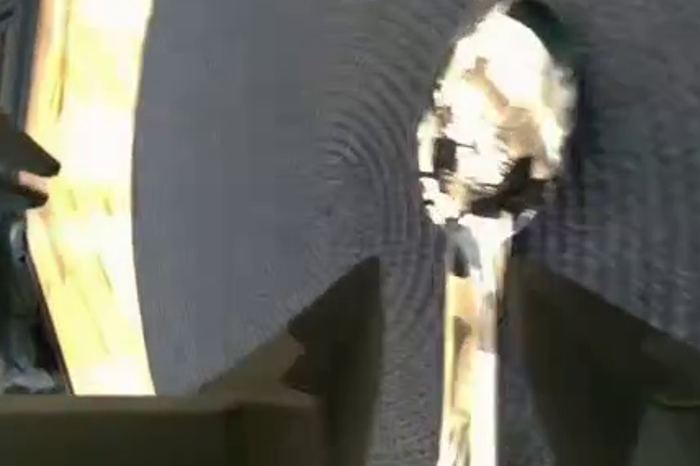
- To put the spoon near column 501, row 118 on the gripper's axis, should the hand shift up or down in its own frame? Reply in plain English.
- For pointing at the spoon near column 501, row 118, the required vertical shift in the gripper frame is up.
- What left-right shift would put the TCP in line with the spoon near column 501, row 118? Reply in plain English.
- In the left-right direction, the spoon near column 501, row 118 is displaced from the claw by 1.2 cm right.
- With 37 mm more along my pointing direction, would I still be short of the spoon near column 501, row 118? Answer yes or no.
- No
